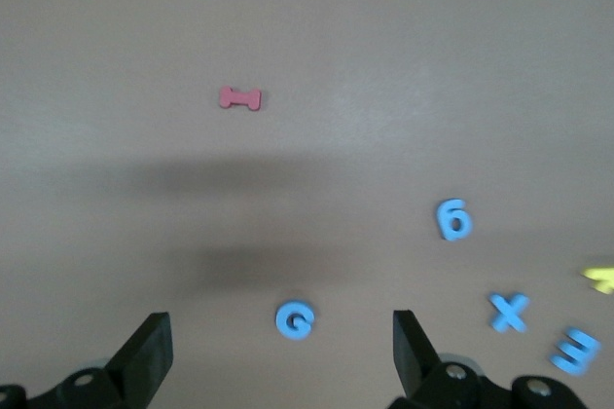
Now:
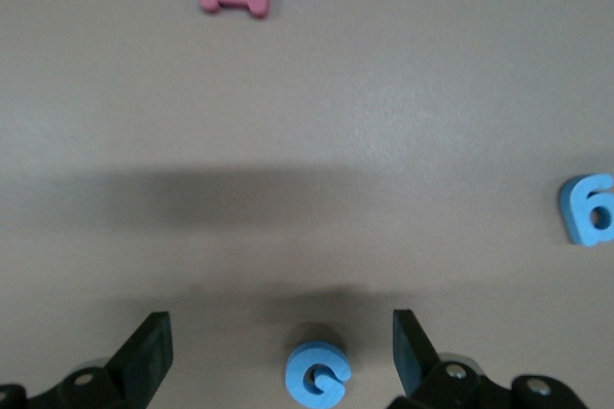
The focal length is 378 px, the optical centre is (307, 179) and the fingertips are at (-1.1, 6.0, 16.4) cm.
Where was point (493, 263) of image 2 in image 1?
[397, 249]
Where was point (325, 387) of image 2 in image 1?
[299, 326]
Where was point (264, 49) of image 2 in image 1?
[258, 128]
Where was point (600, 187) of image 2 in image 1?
[457, 207]
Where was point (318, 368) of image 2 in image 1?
[295, 315]
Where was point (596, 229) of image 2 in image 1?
[455, 231]
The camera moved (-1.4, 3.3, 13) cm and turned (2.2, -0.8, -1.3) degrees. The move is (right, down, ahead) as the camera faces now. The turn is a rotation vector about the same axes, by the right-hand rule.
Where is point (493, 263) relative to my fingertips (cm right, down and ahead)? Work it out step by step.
Match in image 1: (397, 249)
Lens distortion: small
Without the rotation = (397, 249) rotated by (-2.2, 0.8, 1.3) degrees = (402, 267)
Parallax in x = 402 - 493 = -91 px
Pixels from centre = 402 - 307 = 95 px
Depth = (focal length * move right - pixels from centre * move ahead) / parallax = (378 * (-1.4) - 95 * 13) / (-91) = (-529.2 - 1235) / (-91) = -1764.2 / (-91) = 19.4 cm
Right of the camera = (x - centre x) * depth / focal length = (493 - 307) * 19.4 / 378 = 9.5 cm
Down from the camera = (y - centre y) * depth / focal length = (263 - 179) * 19.4 / 378 = 4.3 cm
From the fingertips = (right, down, depth) - fingertips = (9.5, 4.3, 19.4) - (-1.1, 6.0, 16.4) = (10.6, -1.7, 3.0) cm
Between the fingers? no
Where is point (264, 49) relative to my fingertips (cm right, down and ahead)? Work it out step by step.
Match in image 1: (258, 128)
Lens distortion: small
Without the rotation = (258, 128) rotated by (-2.2, 0.8, 1.3) degrees = (265, 142)
Parallax in y = 142 - 49 = 93 px
Pixels from centre = 142 - 179 = -37 px
Depth = (focal length * move down - pixels from centre * move ahead) / parallax = (378 * 3.3 - (-37) * 13) / 93 = (1247.4 - (-481)) / 93 = 1728.4 / 93 = 18.6 cm
Right of the camera = (x - centre x) * depth / focal length = (264 - 307) * 18.6 / 378 = -2.1 cm
Down from the camera = (y - centre y) * depth / focal length = (49 - 179) * 18.6 / 378 = -6.4 cm
From the fingertips = (right, down, depth) - fingertips = (-2.1, -6.4, 18.6) - (-1.1, 6.0, 16.4) = (-1.0, -12.4, 2.2) cm
Between the fingers? no
